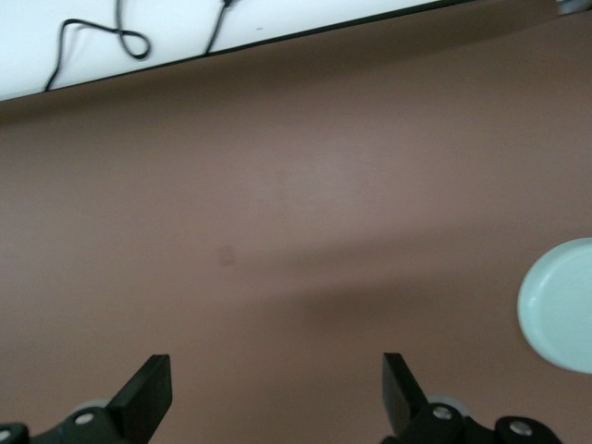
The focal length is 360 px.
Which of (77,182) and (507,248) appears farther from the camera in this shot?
(77,182)

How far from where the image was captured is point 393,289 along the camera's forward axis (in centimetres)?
49.2

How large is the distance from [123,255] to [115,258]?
0.01 meters

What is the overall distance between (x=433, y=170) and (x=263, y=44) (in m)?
0.29

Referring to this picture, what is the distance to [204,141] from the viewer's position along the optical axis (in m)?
0.51

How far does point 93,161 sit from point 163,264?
0.607ft

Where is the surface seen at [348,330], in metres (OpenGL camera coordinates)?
(0.069, -0.147, -0.502)

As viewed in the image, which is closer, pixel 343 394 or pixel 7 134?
pixel 343 394

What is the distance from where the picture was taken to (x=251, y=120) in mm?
502

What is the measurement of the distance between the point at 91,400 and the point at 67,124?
0.42 m

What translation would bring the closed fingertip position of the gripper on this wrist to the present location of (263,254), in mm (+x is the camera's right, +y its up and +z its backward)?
(-40, 21, -345)

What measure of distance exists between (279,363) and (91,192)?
37.7 centimetres

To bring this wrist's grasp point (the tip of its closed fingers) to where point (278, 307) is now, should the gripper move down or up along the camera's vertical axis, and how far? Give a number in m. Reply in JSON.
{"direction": "down", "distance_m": 0.054}

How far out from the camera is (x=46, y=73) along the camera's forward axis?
0.53 meters

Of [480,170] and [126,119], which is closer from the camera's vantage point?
[480,170]

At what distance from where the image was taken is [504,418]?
10.1 cm

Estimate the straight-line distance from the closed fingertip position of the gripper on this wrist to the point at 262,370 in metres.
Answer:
0.39

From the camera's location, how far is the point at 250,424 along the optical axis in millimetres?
524

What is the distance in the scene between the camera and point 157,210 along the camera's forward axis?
0.52 meters

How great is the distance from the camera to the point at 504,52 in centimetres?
46.1

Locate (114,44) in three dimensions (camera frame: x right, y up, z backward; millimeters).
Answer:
(-269, 264, -518)

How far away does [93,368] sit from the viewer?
1.795ft

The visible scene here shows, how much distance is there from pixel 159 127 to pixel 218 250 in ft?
0.65

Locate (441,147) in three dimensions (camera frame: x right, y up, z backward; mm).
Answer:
(190, 105, -476)

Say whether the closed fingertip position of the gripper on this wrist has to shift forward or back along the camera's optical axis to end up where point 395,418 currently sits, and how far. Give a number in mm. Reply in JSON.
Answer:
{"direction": "back", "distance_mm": 36}
